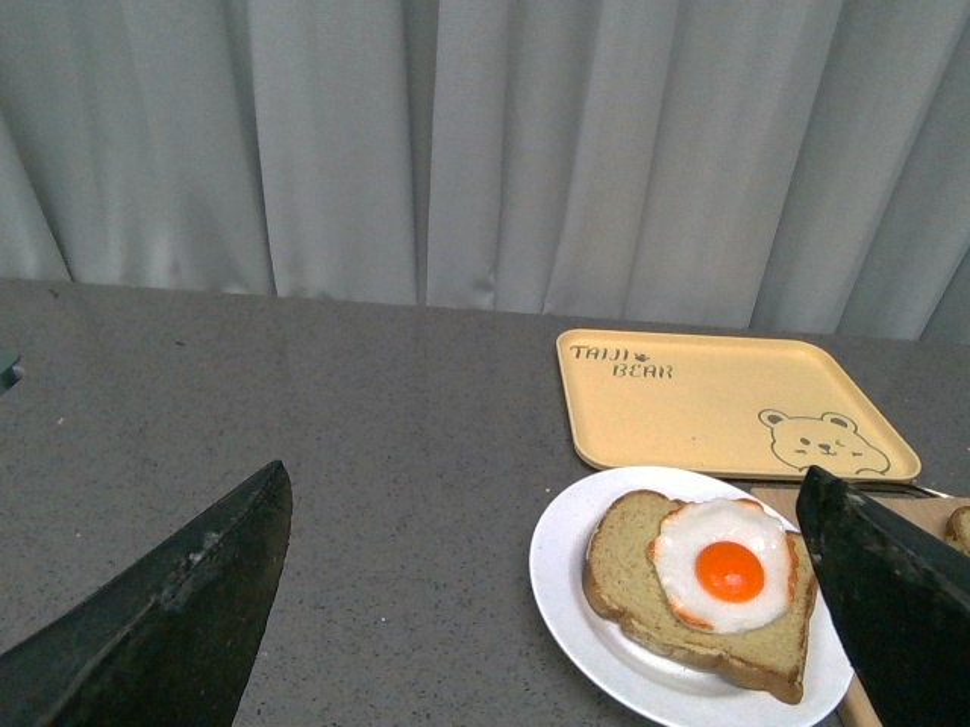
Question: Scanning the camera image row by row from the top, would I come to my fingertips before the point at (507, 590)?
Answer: yes

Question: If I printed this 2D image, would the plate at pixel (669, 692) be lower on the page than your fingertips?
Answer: yes

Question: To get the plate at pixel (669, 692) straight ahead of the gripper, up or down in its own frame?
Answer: down

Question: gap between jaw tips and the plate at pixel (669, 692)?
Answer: 298 millimetres

